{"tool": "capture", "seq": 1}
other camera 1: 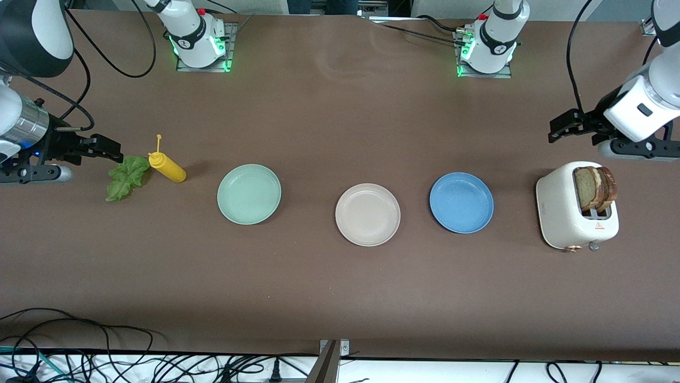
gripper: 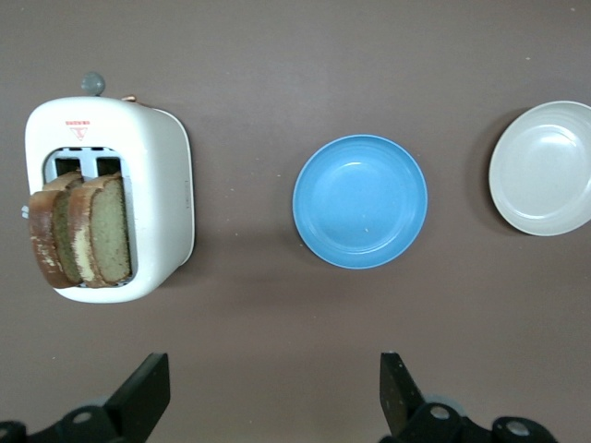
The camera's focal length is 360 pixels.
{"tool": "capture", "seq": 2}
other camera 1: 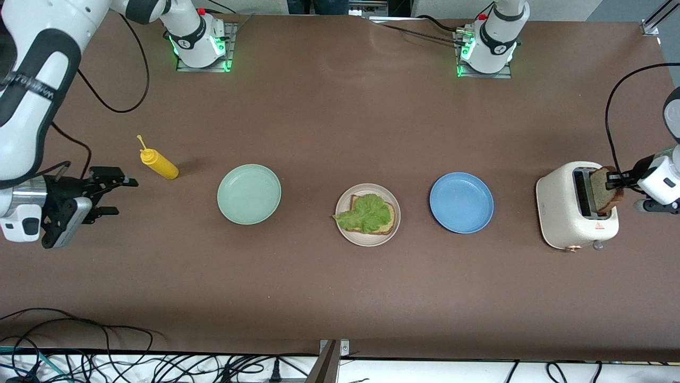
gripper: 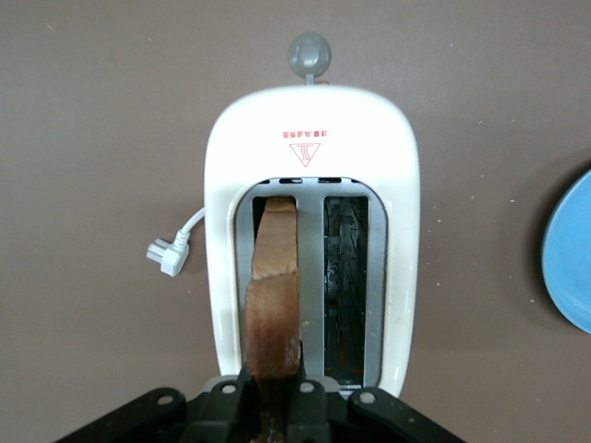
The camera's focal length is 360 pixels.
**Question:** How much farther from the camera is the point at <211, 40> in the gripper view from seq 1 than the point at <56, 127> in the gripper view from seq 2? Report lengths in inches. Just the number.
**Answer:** 5.1

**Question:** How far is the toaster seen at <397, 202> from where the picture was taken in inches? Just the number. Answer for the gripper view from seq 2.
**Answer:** 8.0

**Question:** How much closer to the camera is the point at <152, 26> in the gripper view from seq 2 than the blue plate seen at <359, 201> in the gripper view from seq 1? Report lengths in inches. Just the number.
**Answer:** 8.0

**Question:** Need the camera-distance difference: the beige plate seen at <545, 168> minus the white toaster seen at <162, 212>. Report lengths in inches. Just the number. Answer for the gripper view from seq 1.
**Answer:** 5.4

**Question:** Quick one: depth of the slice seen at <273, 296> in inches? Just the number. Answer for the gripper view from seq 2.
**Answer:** 5.3

